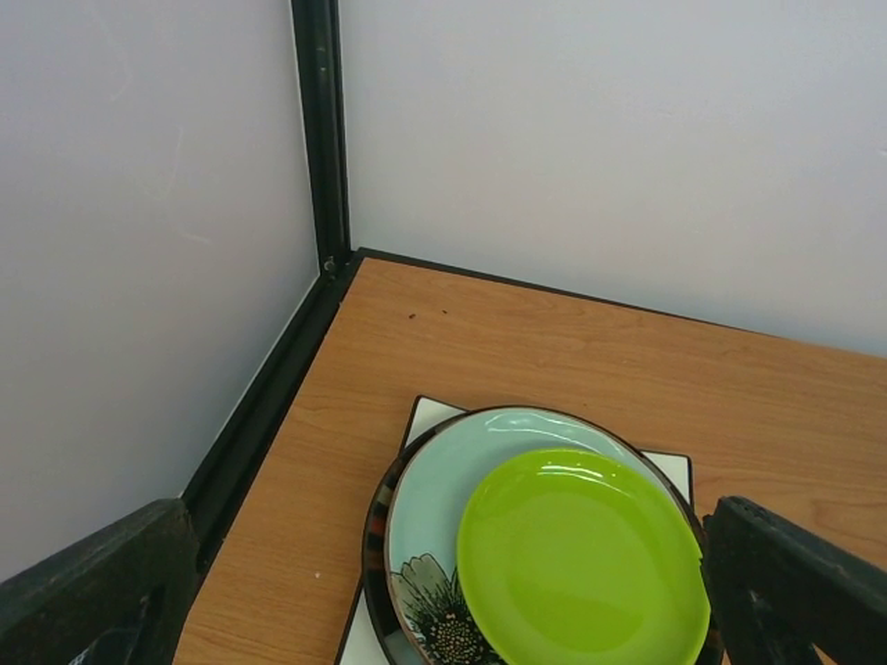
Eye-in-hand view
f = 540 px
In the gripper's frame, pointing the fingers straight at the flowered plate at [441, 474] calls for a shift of 0.002m to the left and 0.170m down.
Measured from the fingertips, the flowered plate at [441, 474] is 0.281m away.
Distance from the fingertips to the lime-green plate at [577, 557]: 0.283m.
